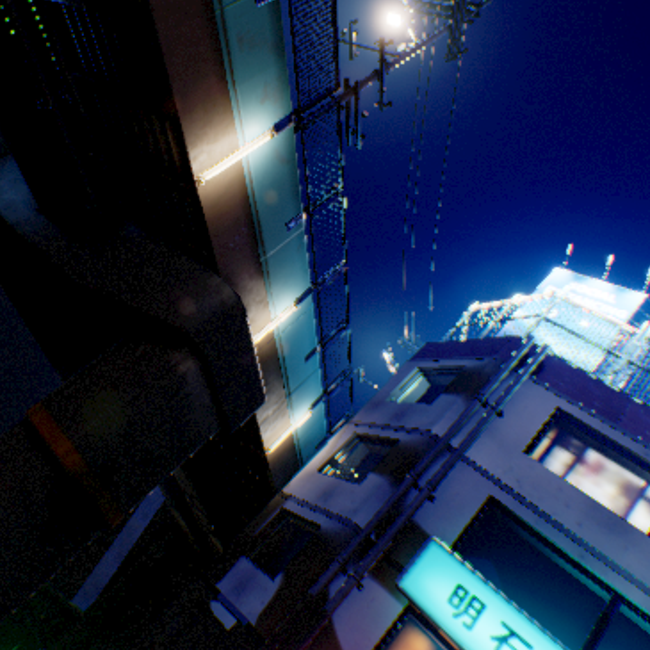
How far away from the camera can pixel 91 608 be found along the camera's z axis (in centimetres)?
3602

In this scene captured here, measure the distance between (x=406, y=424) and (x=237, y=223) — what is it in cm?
764

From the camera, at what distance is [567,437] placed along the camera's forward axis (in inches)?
621

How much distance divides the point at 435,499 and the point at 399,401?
4.63 metres

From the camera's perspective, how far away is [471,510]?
14045mm

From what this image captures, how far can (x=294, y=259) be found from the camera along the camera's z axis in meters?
13.6

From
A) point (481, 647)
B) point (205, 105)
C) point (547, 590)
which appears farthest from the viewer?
point (547, 590)

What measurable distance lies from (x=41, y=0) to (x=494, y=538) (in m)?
14.6

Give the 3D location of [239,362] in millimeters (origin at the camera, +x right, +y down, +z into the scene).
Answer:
(-1959, 749, 12586)

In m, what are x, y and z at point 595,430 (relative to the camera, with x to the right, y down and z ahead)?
(6.20, 2.30, 15.22)

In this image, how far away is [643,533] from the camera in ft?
45.1

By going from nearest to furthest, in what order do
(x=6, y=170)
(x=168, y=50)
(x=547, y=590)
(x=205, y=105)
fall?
1. (x=168, y=50)
2. (x=205, y=105)
3. (x=547, y=590)
4. (x=6, y=170)

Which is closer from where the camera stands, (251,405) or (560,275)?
(251,405)

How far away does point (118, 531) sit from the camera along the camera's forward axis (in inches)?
1644

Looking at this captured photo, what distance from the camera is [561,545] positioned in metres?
13.6

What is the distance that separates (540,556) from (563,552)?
0.64 meters

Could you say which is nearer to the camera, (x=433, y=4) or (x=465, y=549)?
(x=465, y=549)

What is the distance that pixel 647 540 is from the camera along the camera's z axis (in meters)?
13.7

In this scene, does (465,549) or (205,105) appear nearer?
(205,105)

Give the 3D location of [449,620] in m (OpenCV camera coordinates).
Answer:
(2.25, 5.62, 12.64)

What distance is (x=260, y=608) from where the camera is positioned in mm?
13093

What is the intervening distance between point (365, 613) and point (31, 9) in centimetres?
1349

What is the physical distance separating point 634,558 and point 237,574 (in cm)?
852
